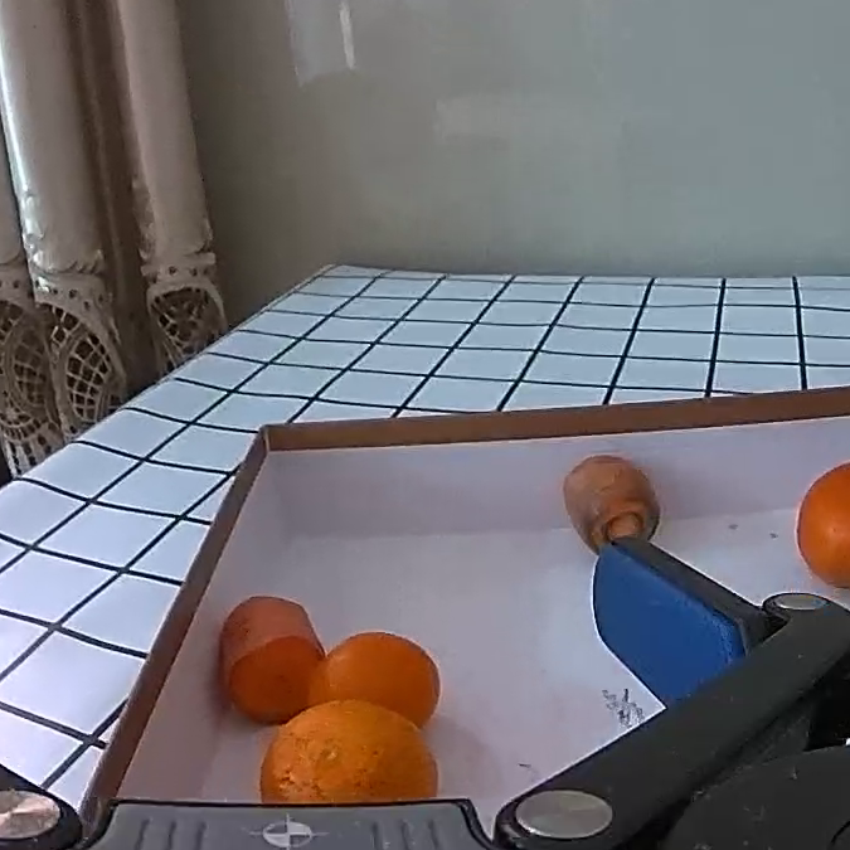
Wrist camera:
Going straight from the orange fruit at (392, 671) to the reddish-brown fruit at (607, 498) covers 4 inches.
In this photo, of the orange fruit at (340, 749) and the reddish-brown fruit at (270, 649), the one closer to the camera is the orange fruit.
